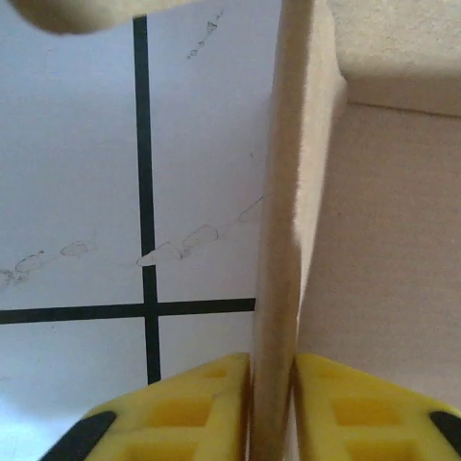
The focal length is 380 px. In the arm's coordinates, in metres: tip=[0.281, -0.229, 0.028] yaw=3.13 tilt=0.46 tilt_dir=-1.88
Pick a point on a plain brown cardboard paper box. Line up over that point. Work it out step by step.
Plain brown cardboard paper box: pixel (425, 264)
Going straight down, the gripper lands at: (271, 370)
Offset right in the image ≈ 0.051 m
Offset up in the image ≈ 0.025 m
Image right, in the arm's axes = (cos(yaw), sin(yaw)) = (cos(3.13), sin(3.13)) = (-1.000, 0.012)
Image up, in the arm's axes = (-sin(yaw), cos(yaw)) = (-0.012, -1.000)
Move = offset right × image right + offset up × image up = 0.051 × (-1.000, 0.012) + 0.025 × (-0.012, -1.000) = (-0.051, -0.024) m
Goal = tip + move = (0.281, -0.229) + (-0.051, -0.024) = (0.230, -0.253) m
Length of the move = √((-0.051)² + (-0.024)²) = 0.056 m
Lined up to begin with (within 0.02 m)? 0.056 ≥ 0.02, so no
